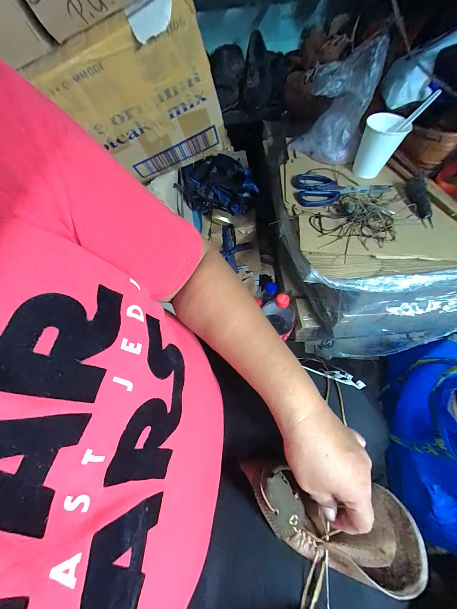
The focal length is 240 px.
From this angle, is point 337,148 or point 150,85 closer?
point 150,85

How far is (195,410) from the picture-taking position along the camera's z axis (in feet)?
0.699

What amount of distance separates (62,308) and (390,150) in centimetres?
57.4

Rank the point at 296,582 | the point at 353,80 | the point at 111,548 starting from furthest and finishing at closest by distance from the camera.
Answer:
the point at 353,80, the point at 296,582, the point at 111,548

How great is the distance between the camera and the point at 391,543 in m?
0.236

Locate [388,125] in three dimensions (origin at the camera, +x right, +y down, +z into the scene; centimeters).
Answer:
(29.2, -32.6, 43.7)

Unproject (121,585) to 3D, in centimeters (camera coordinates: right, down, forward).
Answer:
(-5.8, 15.2, 13.0)

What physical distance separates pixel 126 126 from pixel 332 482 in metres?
0.515

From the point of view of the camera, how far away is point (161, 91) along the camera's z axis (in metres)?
0.333

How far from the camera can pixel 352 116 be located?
0.443 metres

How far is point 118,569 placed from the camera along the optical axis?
130 millimetres

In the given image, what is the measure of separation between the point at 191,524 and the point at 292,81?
2.890 ft

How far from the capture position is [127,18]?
10.69 inches

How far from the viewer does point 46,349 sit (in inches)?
4.94

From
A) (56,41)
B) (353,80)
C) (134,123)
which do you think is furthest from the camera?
(353,80)

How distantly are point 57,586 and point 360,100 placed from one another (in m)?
0.645

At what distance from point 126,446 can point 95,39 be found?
423mm

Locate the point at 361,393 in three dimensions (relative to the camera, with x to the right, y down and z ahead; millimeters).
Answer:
(191, 128, 345)

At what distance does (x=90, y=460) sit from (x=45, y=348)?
0.066 meters

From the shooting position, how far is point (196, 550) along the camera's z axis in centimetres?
20.1

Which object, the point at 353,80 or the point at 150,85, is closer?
the point at 150,85

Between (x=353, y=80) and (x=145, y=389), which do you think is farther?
(x=353, y=80)

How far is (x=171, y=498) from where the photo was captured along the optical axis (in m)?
0.175
